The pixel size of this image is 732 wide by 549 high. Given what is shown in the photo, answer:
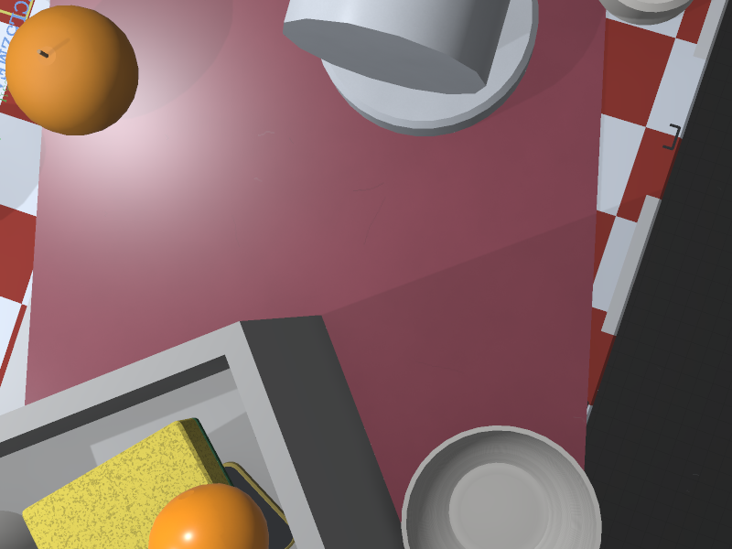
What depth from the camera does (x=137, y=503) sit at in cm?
53.6

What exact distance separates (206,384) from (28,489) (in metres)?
0.142

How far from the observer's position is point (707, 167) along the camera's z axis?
1287mm

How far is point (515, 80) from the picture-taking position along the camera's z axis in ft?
1.886

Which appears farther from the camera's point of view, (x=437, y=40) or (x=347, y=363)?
(x=347, y=363)

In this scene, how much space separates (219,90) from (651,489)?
0.919 meters

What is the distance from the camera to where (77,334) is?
2.078ft

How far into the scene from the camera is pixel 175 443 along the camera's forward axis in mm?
536

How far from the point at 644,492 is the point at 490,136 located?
83.6 centimetres

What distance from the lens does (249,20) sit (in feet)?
2.057

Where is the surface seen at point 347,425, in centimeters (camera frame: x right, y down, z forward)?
(-1.1, 8.9, 55.2)

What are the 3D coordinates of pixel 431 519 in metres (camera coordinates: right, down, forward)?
(0.041, 0.155, 0.590)

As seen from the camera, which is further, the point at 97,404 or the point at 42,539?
the point at 42,539

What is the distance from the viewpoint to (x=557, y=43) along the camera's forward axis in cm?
60.4

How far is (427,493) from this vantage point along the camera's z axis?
1.922ft

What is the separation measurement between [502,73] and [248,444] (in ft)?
0.945

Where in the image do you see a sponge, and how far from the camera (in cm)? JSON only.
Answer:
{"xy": [126, 491], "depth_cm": 53.8}

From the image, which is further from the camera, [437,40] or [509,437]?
[509,437]
